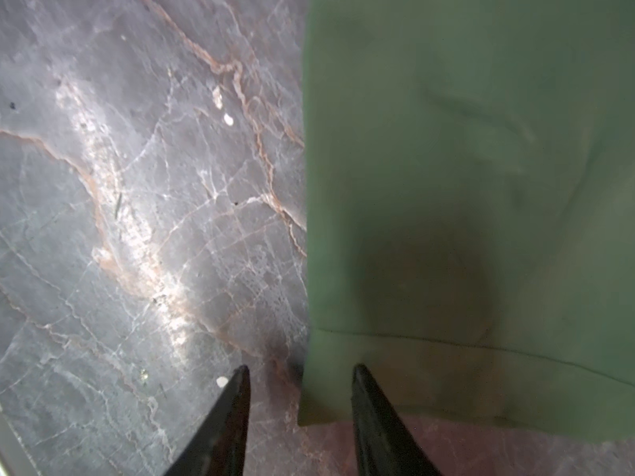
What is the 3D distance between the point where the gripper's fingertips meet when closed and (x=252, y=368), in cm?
2.9

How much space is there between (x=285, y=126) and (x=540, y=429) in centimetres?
20.3

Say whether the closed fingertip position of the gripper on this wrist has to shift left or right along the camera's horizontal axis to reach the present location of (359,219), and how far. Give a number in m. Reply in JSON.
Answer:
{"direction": "right", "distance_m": 0.026}

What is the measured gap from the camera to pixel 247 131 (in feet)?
0.339

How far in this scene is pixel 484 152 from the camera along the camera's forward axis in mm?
120

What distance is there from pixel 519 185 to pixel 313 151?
93mm

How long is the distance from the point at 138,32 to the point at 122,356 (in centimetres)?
11.5

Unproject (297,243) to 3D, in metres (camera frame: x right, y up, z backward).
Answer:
(-0.009, -0.002, -0.114)

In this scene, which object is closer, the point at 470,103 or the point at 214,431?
the point at 214,431

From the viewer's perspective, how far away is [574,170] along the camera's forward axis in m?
0.129

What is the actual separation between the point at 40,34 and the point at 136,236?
71 mm

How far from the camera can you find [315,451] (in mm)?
129

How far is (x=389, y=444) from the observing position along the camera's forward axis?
65mm

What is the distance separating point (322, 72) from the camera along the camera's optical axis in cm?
10.7

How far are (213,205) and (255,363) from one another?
0.066 metres

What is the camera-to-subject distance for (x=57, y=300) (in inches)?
3.69

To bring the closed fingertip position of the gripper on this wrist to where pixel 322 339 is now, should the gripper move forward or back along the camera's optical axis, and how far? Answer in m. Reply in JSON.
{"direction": "forward", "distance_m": 0.027}

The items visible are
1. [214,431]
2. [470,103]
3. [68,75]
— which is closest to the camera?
[214,431]

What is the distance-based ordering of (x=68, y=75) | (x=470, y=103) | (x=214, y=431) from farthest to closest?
(x=470, y=103) > (x=68, y=75) > (x=214, y=431)

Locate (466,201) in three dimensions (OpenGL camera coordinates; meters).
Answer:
(0.065, 0.015, -0.124)

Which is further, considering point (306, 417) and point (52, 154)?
point (306, 417)

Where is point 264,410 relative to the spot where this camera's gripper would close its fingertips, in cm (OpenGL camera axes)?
(-1.5, -2.4, -2.4)

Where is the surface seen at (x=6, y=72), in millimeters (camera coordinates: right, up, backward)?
(-106, 53, -81)

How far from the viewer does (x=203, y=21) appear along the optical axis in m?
0.095

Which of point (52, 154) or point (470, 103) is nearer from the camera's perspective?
point (52, 154)

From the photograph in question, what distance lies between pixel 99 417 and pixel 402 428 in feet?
0.379

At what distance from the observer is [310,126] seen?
0.109m
